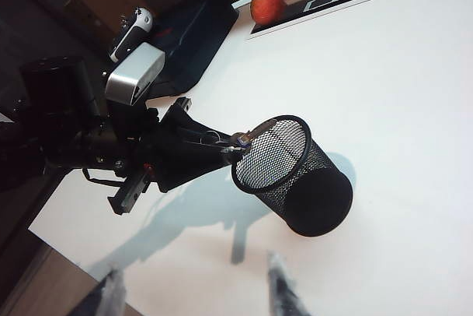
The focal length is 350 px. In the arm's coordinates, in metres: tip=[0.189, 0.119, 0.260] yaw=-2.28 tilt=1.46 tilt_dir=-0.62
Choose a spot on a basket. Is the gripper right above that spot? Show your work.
Basket: at (303, 184)
Where the gripper would land: below the image
Gap right in the image: about -0.036 m
Gap up in the image: about 0.175 m
Image right, in the arm's axes = (cos(yaw), sin(yaw)) = (cos(-2.28), sin(-2.28)) = (-0.651, -0.759)
Image up, in the arm's axes = (-sin(yaw), cos(yaw)) = (0.759, -0.651)
Move = gap right * image right + gap up * image up = -0.036 * (-0.651, -0.759) + 0.175 * (0.759, -0.651) = (0.156, -0.087) m
New position = tip + move = (0.189, 0.119) + (0.156, -0.087) = (0.345, 0.032) m
Length of the move = sqrt(0.156^2 + (-0.087)^2) = 0.179 m
Lined up (within 0.02 m)? 0.179 >= 0.02, so no
